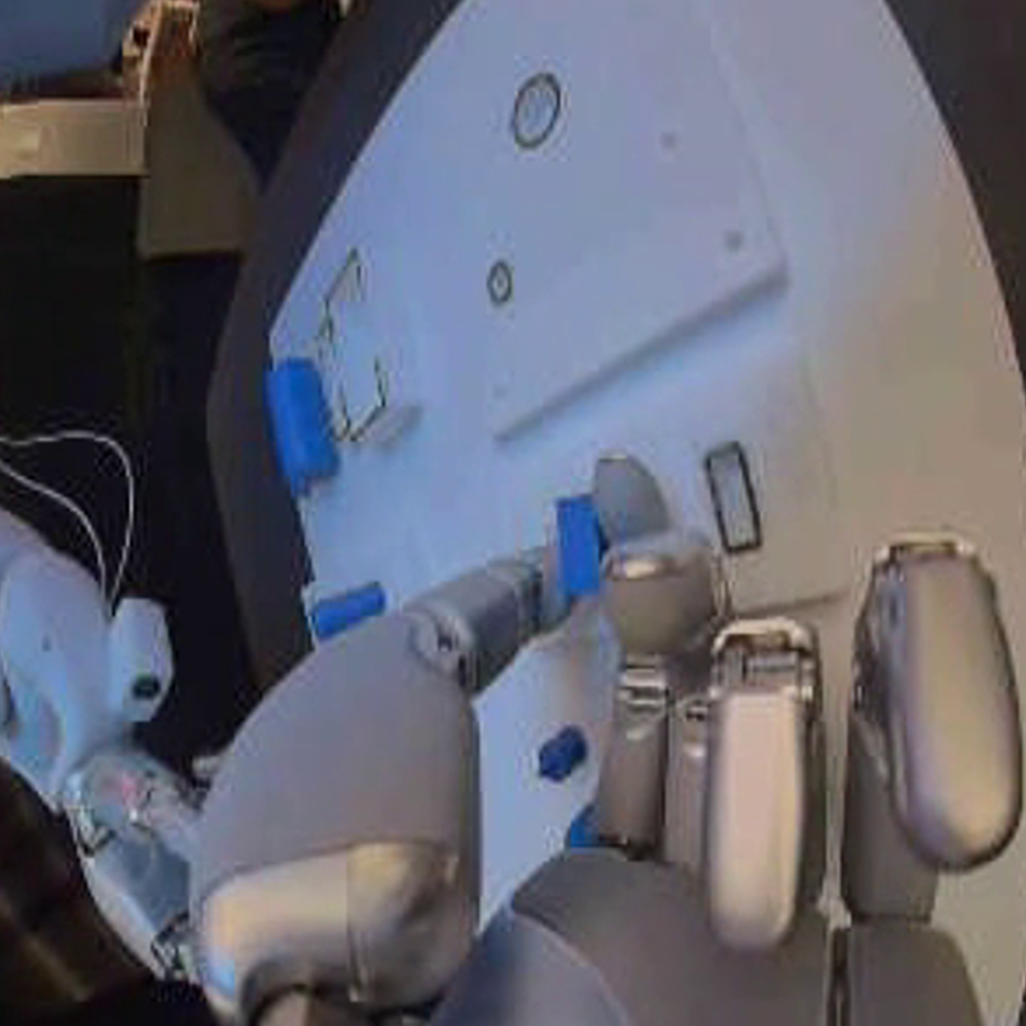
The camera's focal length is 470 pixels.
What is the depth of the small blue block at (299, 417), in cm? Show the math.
True size ≈ 6.0 cm
Edges: (289, 363), (312, 479)
Size in the image = √((312 − 289)² + (479 − 363)²) = 118 px
Distance from the camera = focal length × true size ÷ size in the image = 470 × 6.0 ÷ 118 = 23.9 cm
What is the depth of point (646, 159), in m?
0.116
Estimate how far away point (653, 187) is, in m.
0.117
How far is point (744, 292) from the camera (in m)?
0.111
